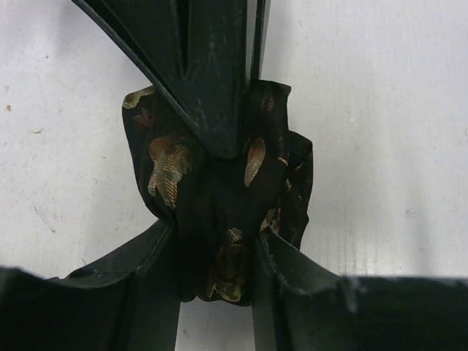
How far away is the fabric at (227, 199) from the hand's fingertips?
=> Estimated at 0.040m.
